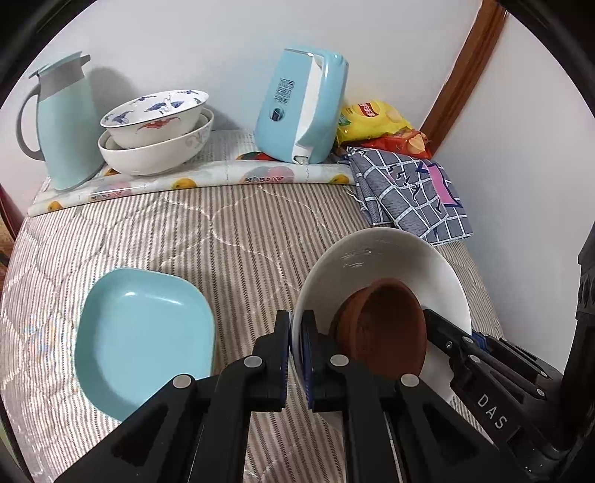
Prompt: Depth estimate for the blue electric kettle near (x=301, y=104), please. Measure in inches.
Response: 11.1 inches

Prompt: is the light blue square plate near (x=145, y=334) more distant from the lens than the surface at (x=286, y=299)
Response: no

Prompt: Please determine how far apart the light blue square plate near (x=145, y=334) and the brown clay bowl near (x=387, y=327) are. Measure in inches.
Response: 8.1 inches

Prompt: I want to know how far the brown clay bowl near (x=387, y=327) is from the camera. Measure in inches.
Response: 5.2 inches

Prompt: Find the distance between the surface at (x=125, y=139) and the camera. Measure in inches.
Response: 8.4 inches

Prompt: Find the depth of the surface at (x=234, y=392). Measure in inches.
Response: 2.4 inches

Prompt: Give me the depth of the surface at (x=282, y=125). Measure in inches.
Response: 12.4 inches

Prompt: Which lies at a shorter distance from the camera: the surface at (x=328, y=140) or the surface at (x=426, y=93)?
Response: the surface at (x=328, y=140)

